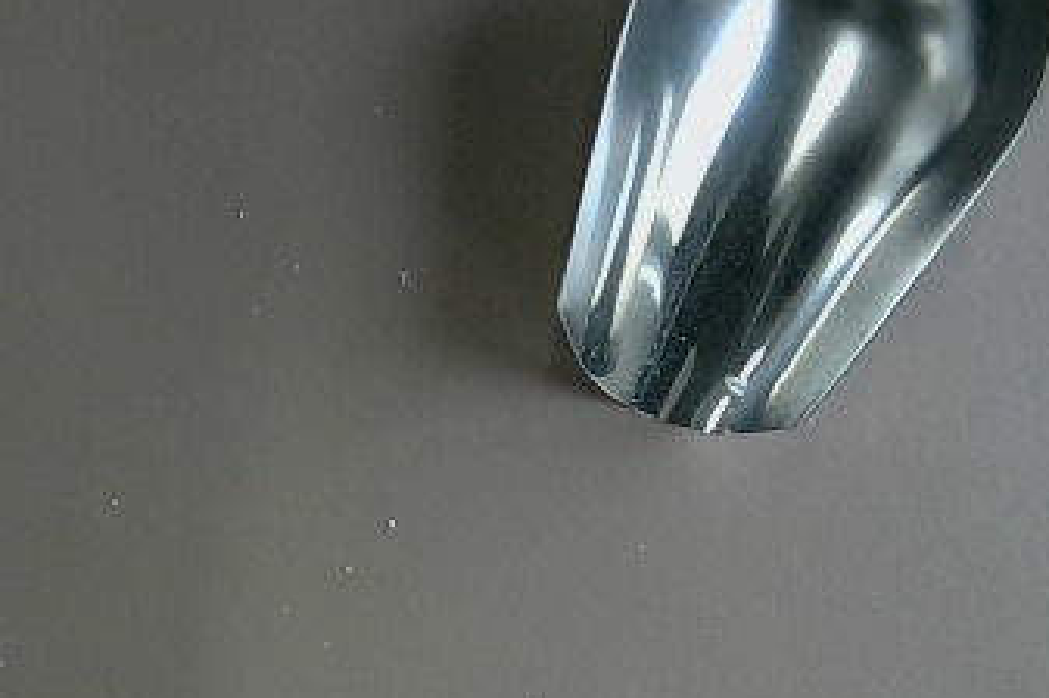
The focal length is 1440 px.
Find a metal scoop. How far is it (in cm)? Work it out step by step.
Location: (829, 57)
Opposite edges: (622, 33), (1006, 151)
Size in pixels = sqrt((1006 - 622)^2 + (151 - 33)^2) = 402 px
Real size: about 9.4 cm
Depth = focal length * real size / size in pixels = 1440 * 9.4 / 402 = 33.7 cm
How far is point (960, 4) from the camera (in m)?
0.338
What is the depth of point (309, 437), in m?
0.368
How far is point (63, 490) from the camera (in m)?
0.366
